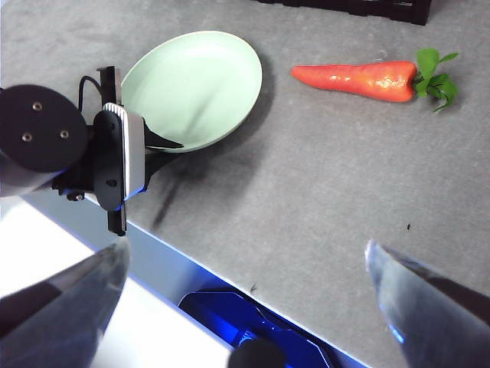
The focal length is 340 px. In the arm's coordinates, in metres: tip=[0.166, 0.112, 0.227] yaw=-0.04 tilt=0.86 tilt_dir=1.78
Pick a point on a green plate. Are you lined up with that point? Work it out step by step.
Green plate: pixel (195, 80)
Going straight down, the gripper lands at: (311, 310)
Error right in the image ≈ -0.137 m
Error up in the image ≈ 0.297 m
Image right, in the arm's axes = (cos(yaw), sin(yaw)) = (cos(-0.04), sin(-0.04)) = (0.999, -0.040)
Image up, in the arm's axes = (-sin(yaw), cos(yaw)) = (0.040, 0.999)
Move = error right · image right + error up · image up = -0.137 · (0.999, -0.040) + 0.297 · (0.040, 0.999) = (-0.125, 0.302) m
Goal = tip + move = (0.166, 0.112) + (-0.125, 0.302) = (0.041, 0.414) m
Distance to move = √((-0.125)² + 0.302²) = 0.327 m
Lined up (within 0.02 m)? 0.327 ≥ 0.02, so no
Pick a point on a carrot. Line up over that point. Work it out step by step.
Carrot: pixel (356, 77)
Going straight down, the gripper lands at: (311, 310)
Error right in the image ≈ 0.068 m
Error up in the image ≈ 0.230 m
Image right, in the arm's axes = (cos(yaw), sin(yaw)) = (cos(-0.04), sin(-0.04)) = (0.999, -0.040)
Image up, in the arm's axes = (-sin(yaw), cos(yaw)) = (0.040, 0.999)
Move = error right · image right + error up · image up = 0.068 · (0.999, -0.040) + 0.230 · (0.040, 0.999) = (0.077, 0.227) m
Goal = tip + move = (0.166, 0.112) + (0.077, 0.227) = (0.243, 0.339) m
Distance to move = √(0.077² + 0.227²) = 0.240 m
Lined up before the move (within 0.02 m)? 0.240 ≥ 0.02, so no
